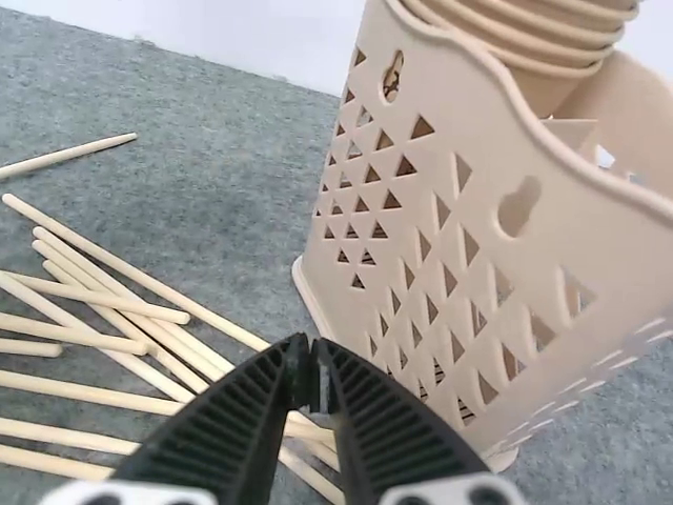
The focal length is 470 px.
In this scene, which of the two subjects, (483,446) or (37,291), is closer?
(483,446)

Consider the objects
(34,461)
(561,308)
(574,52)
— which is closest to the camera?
(561,308)

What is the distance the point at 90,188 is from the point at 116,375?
121mm

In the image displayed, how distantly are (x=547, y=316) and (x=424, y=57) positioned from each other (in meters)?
0.084

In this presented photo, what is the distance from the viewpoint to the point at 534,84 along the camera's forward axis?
0.494 ft

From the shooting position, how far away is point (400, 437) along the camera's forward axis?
0.296ft

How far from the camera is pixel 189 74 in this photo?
38.3 cm

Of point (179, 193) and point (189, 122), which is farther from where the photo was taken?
point (189, 122)

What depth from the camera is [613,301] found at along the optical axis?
109 mm

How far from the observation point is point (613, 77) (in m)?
0.163

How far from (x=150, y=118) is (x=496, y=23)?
264 millimetres

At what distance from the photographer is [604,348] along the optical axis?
12.2 centimetres

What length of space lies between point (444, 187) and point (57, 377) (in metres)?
0.169

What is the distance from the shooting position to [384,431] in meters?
0.092

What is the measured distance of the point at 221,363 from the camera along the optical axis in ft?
0.690

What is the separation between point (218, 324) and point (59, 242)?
0.089 metres

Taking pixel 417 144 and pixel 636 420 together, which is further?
pixel 636 420

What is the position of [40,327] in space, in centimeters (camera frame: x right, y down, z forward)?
(-12.7, 3.1, 19.7)

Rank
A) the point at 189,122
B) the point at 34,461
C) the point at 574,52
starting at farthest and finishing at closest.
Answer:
the point at 189,122 → the point at 34,461 → the point at 574,52

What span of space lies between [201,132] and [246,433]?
0.283 m

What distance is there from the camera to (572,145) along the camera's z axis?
0.577 feet

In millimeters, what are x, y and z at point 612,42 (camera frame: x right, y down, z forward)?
(79, -63, 141)

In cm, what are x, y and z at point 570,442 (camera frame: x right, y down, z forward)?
(11.0, 9.3, 23.5)
